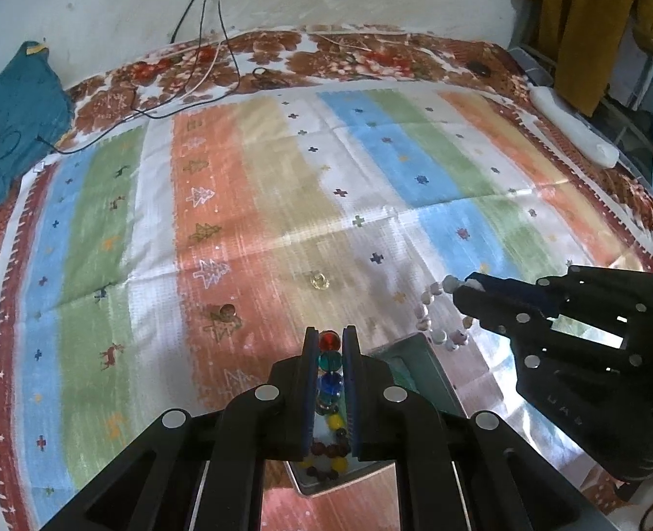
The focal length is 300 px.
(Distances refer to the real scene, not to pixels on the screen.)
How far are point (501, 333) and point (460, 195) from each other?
1.205 feet

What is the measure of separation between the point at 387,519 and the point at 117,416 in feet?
0.900

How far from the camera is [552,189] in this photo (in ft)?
1.655

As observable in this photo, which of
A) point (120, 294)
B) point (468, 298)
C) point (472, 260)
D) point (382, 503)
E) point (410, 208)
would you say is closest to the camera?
point (468, 298)

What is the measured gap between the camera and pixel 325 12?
710 mm

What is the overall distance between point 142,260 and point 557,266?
1.999 ft

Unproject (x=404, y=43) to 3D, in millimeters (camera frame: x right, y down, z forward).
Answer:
(258, -742, 772)

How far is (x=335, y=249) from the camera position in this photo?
360mm

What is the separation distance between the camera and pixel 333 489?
6.42 inches

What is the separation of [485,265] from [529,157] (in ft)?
1.389

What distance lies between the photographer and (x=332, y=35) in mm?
727

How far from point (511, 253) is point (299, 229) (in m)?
0.310

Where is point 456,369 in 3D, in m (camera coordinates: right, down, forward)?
(0.136, 0.109, 0.280)

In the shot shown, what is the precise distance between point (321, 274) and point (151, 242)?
0.737ft

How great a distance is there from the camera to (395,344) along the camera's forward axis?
23.3 centimetres

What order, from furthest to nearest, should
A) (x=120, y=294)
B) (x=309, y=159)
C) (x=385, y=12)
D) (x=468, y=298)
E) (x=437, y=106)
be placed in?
(x=385, y=12), (x=437, y=106), (x=309, y=159), (x=120, y=294), (x=468, y=298)

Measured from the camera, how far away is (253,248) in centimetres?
35.2

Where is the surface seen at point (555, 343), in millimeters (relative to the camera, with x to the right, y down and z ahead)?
(97, 33, 96)

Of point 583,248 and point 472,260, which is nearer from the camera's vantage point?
point 472,260

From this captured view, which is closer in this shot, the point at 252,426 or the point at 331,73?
the point at 252,426

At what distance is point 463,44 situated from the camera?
2.688 ft

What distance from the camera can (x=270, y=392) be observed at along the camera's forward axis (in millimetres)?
77

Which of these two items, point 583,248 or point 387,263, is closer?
point 387,263
